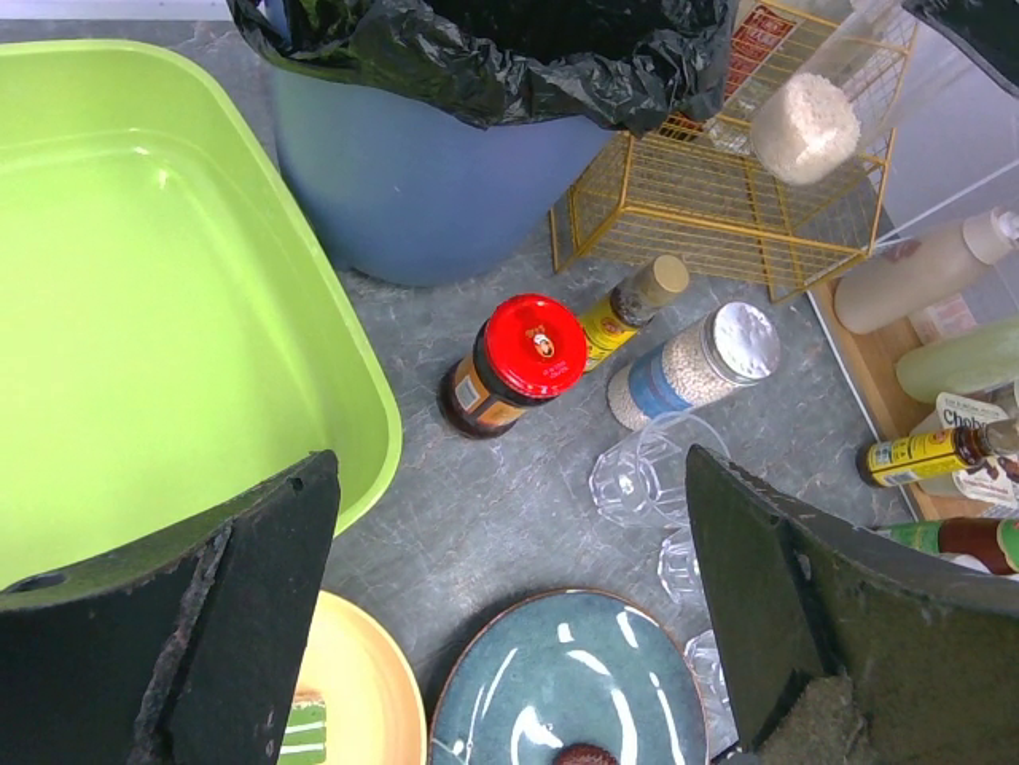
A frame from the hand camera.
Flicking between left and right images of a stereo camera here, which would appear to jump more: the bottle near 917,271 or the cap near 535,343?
the cap
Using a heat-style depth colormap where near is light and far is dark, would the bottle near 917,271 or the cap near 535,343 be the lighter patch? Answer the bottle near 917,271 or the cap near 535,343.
the cap
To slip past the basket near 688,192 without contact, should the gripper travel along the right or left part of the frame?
left
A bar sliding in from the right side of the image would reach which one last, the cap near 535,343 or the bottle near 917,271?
the cap
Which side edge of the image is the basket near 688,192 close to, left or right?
right
